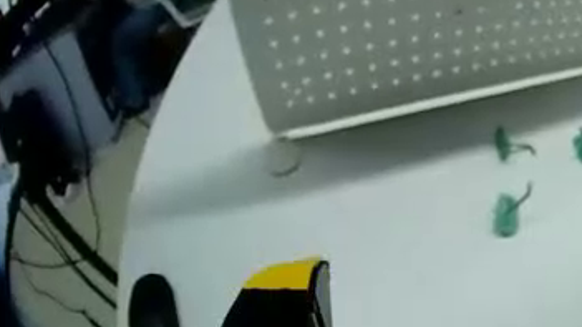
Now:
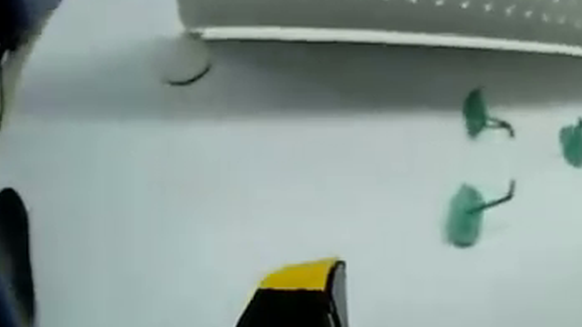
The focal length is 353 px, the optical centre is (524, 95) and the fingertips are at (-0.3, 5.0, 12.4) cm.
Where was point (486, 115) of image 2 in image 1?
[510, 143]
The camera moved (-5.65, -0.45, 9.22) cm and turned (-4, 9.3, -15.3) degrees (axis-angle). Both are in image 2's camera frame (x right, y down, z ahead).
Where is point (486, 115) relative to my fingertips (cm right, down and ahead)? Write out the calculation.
In image 1: (510, 143)
Lens distortion: small
Corrected for the turn = (510, 143) rotated by (4, -9.3, 15.3) degrees = (443, 106)
Parallax in x = 443 - 486 = -43 px
Pixels from centre = 443 - 524 = -81 px
Depth = (focal length × move right - pixels from centre × move ahead) / parallax = (353 × (-5.65) - (-81) × 9.22) / (-43) = (-1994.45 - (-746.82)) / (-43) = -1247.63 / (-43) = 29.0 cm
Right of the camera = (x - centre x) × depth / focal length = (486 - 524) × 29.0 / 353 = -3.1 cm
Down from the camera = (y - centre y) × depth / focal length = (115 - 95) × 29.0 / 353 = 1.6 cm
From the fingertips = (right, down, depth) - fingertips = (-3.1, 1.6, 29.0) - (-0.3, 5.0, 12.4) = (-2.8, -3.4, 16.6) cm
Between the fingers? no
